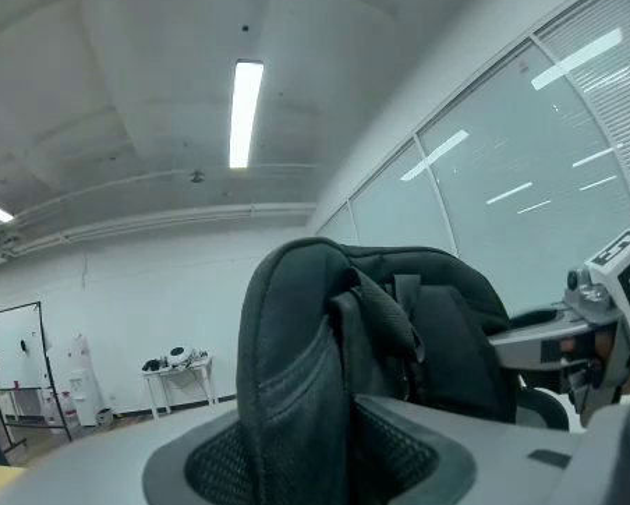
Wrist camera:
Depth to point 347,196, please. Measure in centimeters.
250 cm from the camera.
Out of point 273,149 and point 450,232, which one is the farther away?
Point 273,149, by depth.
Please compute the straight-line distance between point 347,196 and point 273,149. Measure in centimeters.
Roughly 160 cm.
